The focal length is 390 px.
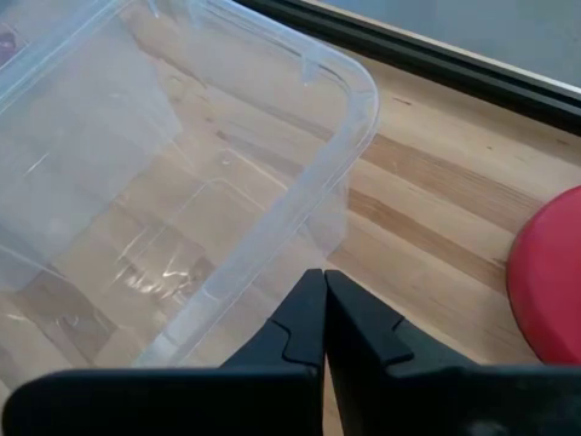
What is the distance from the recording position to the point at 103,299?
32.5 cm

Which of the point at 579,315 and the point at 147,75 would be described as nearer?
the point at 579,315

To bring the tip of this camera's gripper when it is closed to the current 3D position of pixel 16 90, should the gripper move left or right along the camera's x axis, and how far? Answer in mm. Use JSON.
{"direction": "left", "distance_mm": 176}

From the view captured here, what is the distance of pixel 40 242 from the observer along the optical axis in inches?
13.10

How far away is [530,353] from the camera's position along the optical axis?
253 mm

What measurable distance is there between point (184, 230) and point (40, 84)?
149 mm

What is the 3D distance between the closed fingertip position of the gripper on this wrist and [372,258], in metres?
0.196

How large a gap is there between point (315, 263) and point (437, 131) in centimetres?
15.4

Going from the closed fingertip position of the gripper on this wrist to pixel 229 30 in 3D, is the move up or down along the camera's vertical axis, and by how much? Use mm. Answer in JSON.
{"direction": "up", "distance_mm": 126}

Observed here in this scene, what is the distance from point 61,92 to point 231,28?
13.0 cm

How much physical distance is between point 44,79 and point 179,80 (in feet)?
0.595

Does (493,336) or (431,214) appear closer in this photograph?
(493,336)

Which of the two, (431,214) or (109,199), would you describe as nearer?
(431,214)

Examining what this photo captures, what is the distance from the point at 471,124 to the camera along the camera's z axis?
329 millimetres

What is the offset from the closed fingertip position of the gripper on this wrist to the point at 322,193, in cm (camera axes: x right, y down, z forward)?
(0.3, -3.0, 6.3)

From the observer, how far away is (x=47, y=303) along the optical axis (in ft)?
1.095

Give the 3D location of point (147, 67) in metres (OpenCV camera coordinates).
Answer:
(-0.112, -0.117, 0.305)

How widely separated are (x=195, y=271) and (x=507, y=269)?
9.24 inches

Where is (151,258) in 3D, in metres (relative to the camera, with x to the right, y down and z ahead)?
(-0.117, 0.034, 0.333)

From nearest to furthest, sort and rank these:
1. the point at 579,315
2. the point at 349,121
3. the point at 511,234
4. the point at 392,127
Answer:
1. the point at 349,121
2. the point at 579,315
3. the point at 511,234
4. the point at 392,127

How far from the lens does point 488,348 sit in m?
0.259

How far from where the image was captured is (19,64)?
23.4 cm

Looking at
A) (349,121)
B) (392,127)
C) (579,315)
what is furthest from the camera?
(392,127)

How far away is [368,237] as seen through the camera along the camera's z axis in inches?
12.04

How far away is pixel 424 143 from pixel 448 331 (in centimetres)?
15.3

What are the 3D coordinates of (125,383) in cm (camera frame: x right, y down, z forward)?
(-1.4, 1.4, 3.4)

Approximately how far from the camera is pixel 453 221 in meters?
0.299
